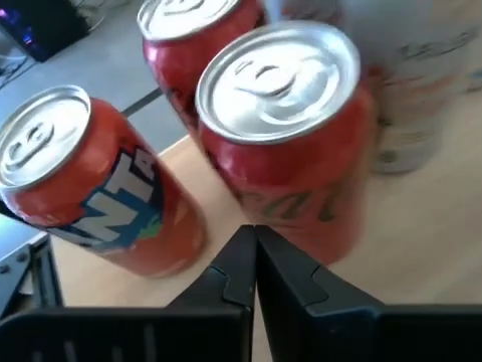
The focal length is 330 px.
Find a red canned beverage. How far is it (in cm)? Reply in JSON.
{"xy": [75, 170], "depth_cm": 13.2}
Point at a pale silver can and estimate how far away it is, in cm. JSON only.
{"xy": [412, 36], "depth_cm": 11.9}
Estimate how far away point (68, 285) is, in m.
0.242
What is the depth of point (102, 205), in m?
0.143
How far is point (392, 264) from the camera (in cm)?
18.1
